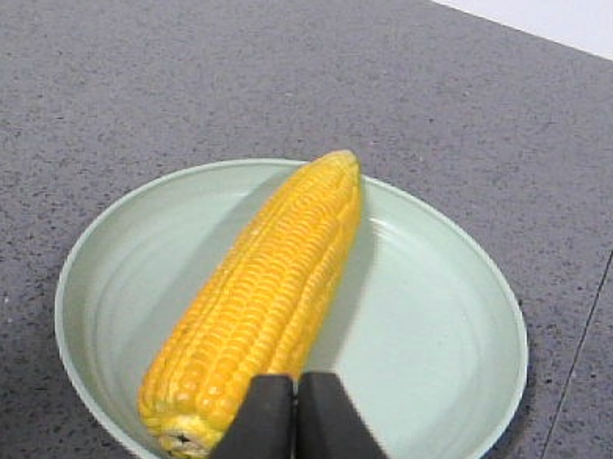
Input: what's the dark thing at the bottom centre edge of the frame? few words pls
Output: Black gripper fingers
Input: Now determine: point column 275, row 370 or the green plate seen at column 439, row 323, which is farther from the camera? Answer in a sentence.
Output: Between point column 275, row 370 and the green plate seen at column 439, row 323, the object deeper in the scene is the green plate seen at column 439, row 323.
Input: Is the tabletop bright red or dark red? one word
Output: Grey
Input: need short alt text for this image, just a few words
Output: Yellow corn cob on a pale green plate
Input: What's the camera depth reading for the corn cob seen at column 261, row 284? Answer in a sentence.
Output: From the lens, the corn cob seen at column 261, row 284 is about 29.4 centimeters away.
